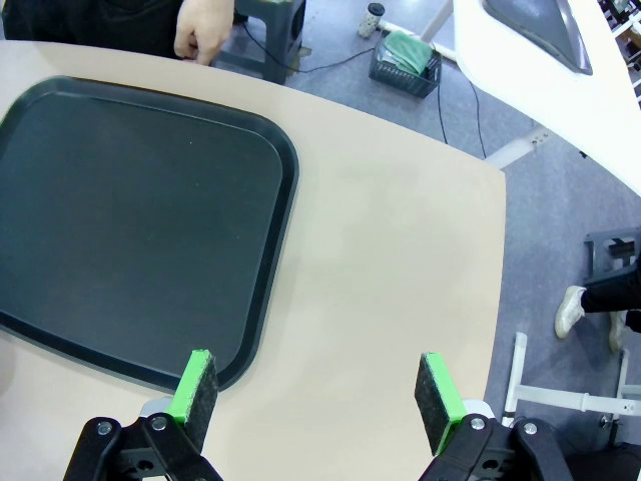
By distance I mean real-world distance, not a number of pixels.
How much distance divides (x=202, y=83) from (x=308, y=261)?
21.9cm

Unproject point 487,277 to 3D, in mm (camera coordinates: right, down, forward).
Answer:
(185, 32, 376)

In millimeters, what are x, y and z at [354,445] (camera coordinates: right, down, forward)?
(31, 188, 310)

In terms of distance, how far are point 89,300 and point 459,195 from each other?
0.394 meters

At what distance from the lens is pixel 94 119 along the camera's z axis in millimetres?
306

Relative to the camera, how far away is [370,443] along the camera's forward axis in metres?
0.314

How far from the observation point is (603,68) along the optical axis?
0.564 metres

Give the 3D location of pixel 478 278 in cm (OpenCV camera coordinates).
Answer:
(17.3, 3.3, 37.4)

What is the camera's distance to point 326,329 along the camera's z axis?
32.6cm

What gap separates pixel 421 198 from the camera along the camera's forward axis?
374 millimetres

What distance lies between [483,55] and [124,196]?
0.508 meters

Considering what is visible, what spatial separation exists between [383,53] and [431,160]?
1130mm

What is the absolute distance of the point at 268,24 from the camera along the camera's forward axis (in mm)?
962

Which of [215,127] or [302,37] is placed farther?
[302,37]

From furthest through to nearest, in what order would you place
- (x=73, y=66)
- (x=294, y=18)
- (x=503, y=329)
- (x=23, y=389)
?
(x=503, y=329), (x=294, y=18), (x=73, y=66), (x=23, y=389)

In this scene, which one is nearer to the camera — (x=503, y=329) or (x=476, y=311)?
(x=476, y=311)

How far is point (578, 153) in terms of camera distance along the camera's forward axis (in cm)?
156.9

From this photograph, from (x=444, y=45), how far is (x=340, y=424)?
1732 mm

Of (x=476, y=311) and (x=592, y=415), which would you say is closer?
(x=476, y=311)

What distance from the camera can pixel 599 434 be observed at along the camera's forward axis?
4.272 feet

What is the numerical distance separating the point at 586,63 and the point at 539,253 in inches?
40.17

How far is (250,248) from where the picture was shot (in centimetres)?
31.9

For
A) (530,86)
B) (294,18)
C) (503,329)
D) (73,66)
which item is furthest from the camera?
(503,329)
